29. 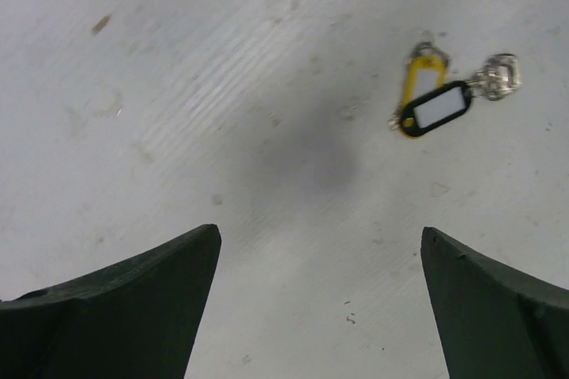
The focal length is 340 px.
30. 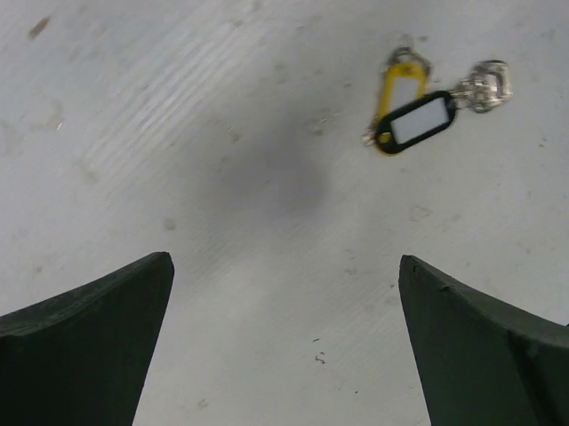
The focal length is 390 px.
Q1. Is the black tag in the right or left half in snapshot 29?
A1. Right

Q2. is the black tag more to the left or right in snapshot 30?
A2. Right

